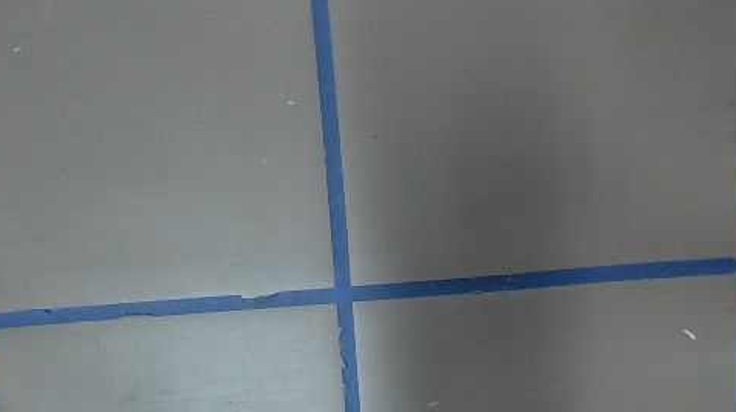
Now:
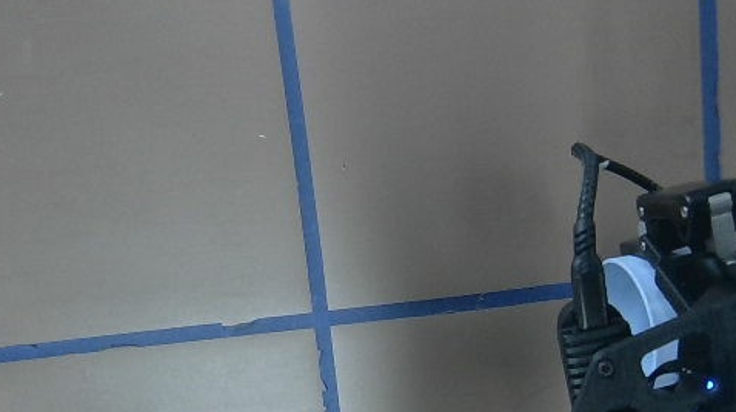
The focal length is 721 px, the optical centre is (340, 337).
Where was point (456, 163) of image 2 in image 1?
[490, 139]
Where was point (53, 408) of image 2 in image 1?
[64, 375]
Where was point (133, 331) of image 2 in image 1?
[149, 299]
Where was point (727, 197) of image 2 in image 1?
moved
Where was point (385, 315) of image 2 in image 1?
[409, 293]
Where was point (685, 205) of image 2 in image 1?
moved
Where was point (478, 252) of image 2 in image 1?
[507, 232]
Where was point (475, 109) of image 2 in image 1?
[512, 83]
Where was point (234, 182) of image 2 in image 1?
[260, 149]
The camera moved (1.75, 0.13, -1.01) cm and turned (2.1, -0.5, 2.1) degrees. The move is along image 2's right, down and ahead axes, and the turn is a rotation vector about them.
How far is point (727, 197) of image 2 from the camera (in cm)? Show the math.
Match in image 1: it moved, so can't triangulate
Depth ≈ 29.3 cm
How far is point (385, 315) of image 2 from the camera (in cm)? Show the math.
Match in image 1: (409, 293)
Lens distortion: small
Without the rotation = (409, 293) rotated by (-2.1, 0.5, -2.1) degrees = (414, 317)
Disparity in x = 414 - 385 = 29 px
Pixels from centre = 414 - 340 = 74 px
Depth = (focal length × move right - pixels from centre × move ahead) / disparity = (721 × 1.75 - 74 × (-1.01)) / 29 = (1261.75 - (-74.74)) / 29 = 1336.49 / 29 = 46.1 cm
